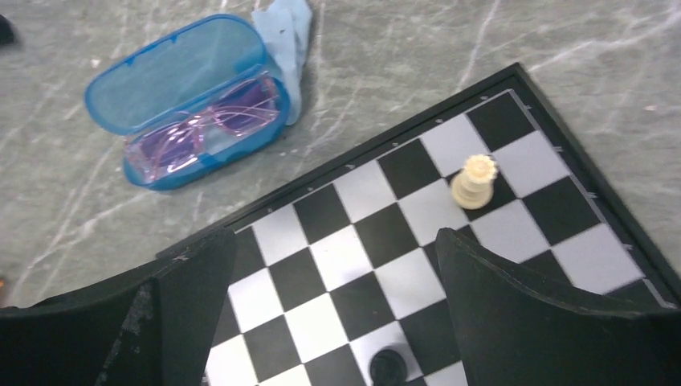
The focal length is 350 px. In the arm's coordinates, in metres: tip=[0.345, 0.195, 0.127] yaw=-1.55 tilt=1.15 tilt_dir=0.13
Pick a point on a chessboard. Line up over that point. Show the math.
Chessboard: at (336, 297)
Where the gripper would land: (374, 254)
Gap right in the picture: about -0.027 m
Gap up in the picture: about -0.029 m
Picture right, in the arm's axes = (cos(yaw), sin(yaw)) = (cos(-1.55), sin(-1.55)) = (0.021, -1.000)
Picture up, in the arm's axes = (-sin(yaw), cos(yaw)) = (1.000, 0.021)
Move = gap right * picture right + gap up * picture up = -0.027 * (0.021, -1.000) + (-0.029) * (1.000, 0.021) = (-0.030, 0.026) m
Goal = tip + move = (0.345, 0.195) + (-0.030, 0.026) = (0.315, 0.221) m
Length of the move = sqrt((-0.030)^2 + 0.026^2) = 0.040 m
Lined up before moving (within 0.02 m)? 0.040 >= 0.02, so no
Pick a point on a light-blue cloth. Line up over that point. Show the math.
Light-blue cloth: at (282, 22)
Where the gripper would land: (374, 254)
Gap right in the picture: about -0.081 m
Gap up in the picture: about 0.210 m
Picture right, in the arm's axes = (cos(yaw), sin(yaw)) = (cos(-1.55), sin(-1.55)) = (0.021, -1.000)
Picture up, in the arm's axes = (-sin(yaw), cos(yaw)) = (1.000, 0.021)
Move = gap right * picture right + gap up * picture up = -0.081 * (0.021, -1.000) + 0.210 * (1.000, 0.021) = (0.208, 0.085) m
Goal = tip + move = (0.345, 0.195) + (0.208, 0.085) = (0.553, 0.280) m
Length of the move = sqrt(0.208^2 + 0.085^2) = 0.225 m
Lined up before moving (within 0.02 m)? 0.225 >= 0.02, so no
